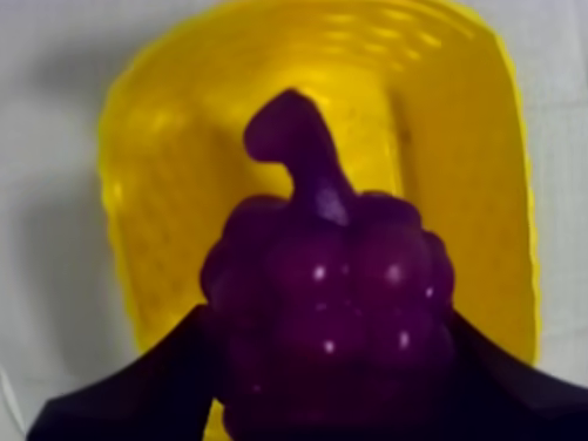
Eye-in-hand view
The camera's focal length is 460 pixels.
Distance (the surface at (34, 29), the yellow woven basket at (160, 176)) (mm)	201
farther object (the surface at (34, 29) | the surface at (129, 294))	surface at (34, 29)
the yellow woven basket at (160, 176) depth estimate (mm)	243
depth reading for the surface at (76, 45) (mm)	301
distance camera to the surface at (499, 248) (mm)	207
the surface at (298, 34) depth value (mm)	233
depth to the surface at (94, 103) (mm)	307
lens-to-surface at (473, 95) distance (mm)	205
